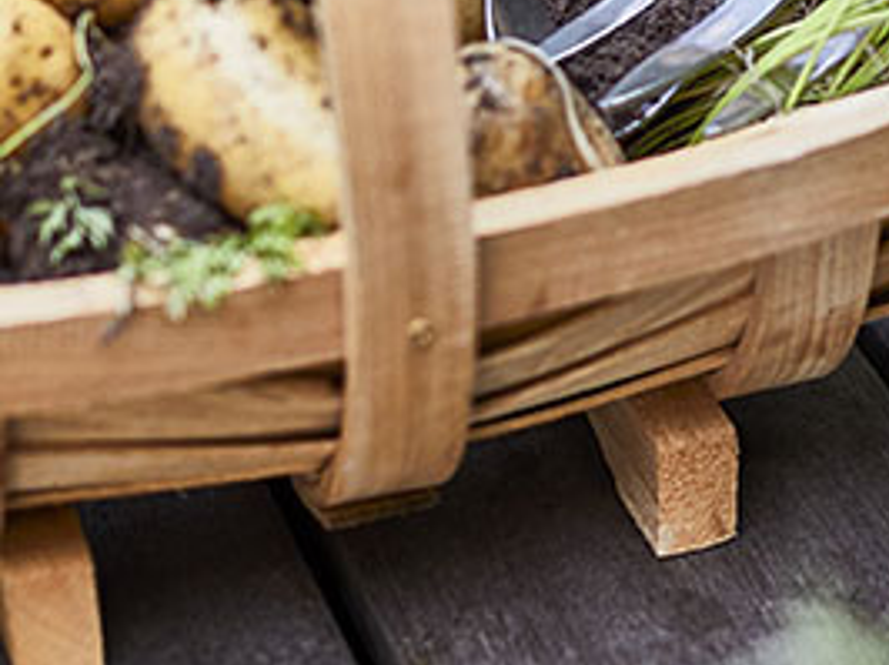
Query: Before the grasp: does the basket foot at (673, 466) fit within a 0.07 feet grip aperture?
A) No
B) Yes
Result: A
Query: What's the distance from my viewpoint to the green herb sprig at (215, 258)?
A) 1 foot
B) 2 feet
C) 4 feet
D) 7 feet
Result: C
